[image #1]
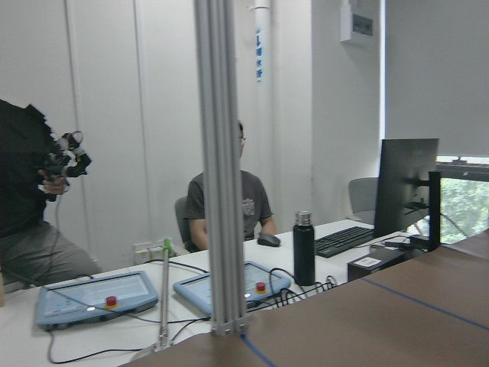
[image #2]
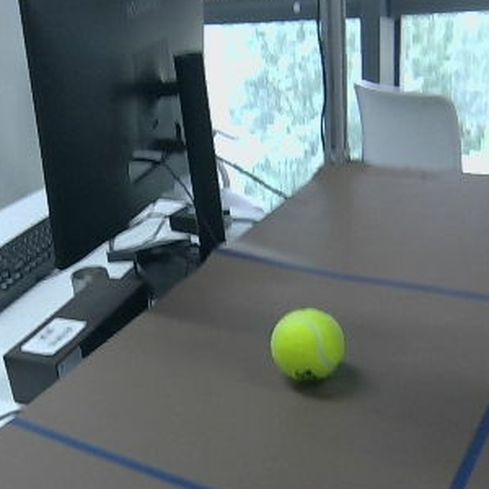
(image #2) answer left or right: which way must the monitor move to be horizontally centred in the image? right
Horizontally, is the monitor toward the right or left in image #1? right
